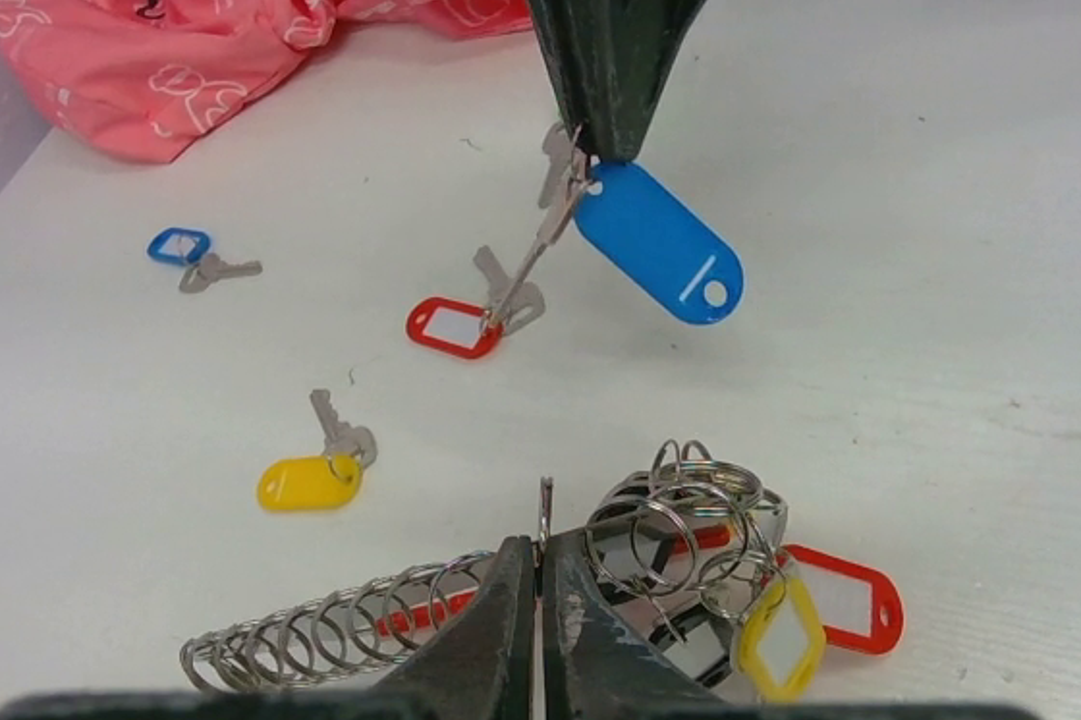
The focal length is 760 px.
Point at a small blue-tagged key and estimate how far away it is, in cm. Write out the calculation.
Location: (628, 215)
Endpoints: (592, 184), (732, 308)
Apparent size = √((732 - 592)² + (308 - 184)²) = 187 px
Actual size ≈ 4.5 cm
Depth = focal length · actual size / apparent size = 760 · 4.5 / 187 = 18.3 cm
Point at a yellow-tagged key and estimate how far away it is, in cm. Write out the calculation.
Location: (778, 647)
Endpoints: (757, 686), (808, 595)
Apparent size = √((808 - 757)² + (686 - 595)²) = 104 px
Actual size ≈ 2.3 cm
Depth = focal length · actual size / apparent size = 760 · 2.3 / 104 = 16.8 cm
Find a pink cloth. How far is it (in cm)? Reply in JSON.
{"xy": [136, 83], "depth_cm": 44.6}
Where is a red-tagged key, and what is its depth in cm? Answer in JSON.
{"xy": [444, 325], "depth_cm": 31.0}
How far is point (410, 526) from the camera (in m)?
0.271
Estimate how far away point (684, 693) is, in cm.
7.5
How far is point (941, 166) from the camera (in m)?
0.267
